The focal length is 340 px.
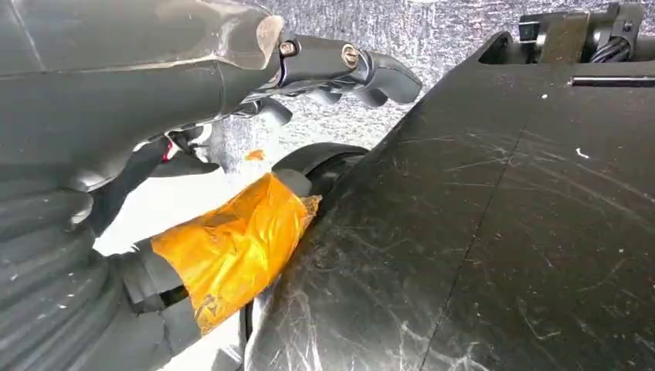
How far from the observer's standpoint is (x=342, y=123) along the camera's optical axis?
72.3 centimetres

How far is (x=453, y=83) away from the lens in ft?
0.466

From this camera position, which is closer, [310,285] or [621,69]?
[310,285]

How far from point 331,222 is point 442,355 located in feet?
0.145

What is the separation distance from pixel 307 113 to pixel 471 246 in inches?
28.39

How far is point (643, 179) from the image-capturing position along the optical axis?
0.074 metres

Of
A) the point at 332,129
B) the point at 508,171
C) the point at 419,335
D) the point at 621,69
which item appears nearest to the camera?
the point at 419,335

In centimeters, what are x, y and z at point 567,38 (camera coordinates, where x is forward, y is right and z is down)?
(13.9, 10.1, -6.3)

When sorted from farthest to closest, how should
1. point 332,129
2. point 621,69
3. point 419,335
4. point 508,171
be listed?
point 332,129 → point 621,69 → point 508,171 → point 419,335

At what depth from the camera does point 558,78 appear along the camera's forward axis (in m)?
0.121

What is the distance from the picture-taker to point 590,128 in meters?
0.093

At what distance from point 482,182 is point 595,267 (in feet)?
0.104

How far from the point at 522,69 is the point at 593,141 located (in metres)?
0.058

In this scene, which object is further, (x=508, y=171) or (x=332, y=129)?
(x=332, y=129)

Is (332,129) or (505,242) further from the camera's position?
(332,129)

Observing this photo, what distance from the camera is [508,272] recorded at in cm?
6.9

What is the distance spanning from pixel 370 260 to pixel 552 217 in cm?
4.2

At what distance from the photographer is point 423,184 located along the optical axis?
0.311 ft

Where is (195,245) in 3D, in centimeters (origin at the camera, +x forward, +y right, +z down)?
(9.1, -3.5, 1.6)

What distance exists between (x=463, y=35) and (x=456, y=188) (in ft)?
1.795

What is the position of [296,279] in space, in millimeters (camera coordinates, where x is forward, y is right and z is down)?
(89, -8, 24)

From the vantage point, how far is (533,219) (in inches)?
2.97

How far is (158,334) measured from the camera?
8.0cm
